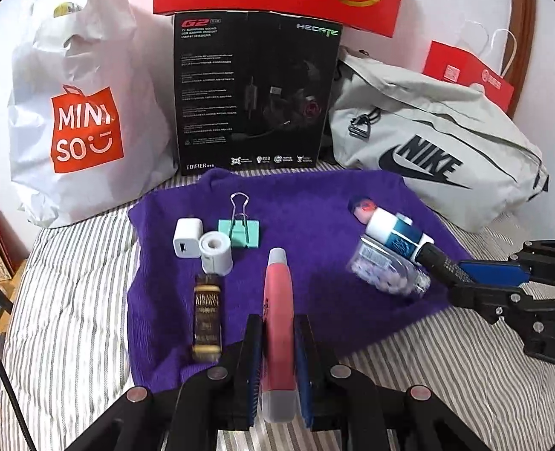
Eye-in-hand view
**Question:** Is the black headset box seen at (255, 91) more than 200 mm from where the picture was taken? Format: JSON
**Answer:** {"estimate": true}

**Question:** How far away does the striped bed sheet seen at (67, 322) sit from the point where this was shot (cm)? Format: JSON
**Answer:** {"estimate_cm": 18.0}

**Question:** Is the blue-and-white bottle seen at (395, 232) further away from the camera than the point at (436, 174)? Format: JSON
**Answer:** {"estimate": false}

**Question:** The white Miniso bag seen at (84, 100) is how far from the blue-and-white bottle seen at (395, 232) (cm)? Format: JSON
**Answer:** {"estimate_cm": 34.4}

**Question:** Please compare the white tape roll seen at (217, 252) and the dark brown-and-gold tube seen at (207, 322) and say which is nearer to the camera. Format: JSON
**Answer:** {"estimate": "dark brown-and-gold tube"}

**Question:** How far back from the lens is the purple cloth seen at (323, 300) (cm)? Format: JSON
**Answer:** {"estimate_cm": 22.6}

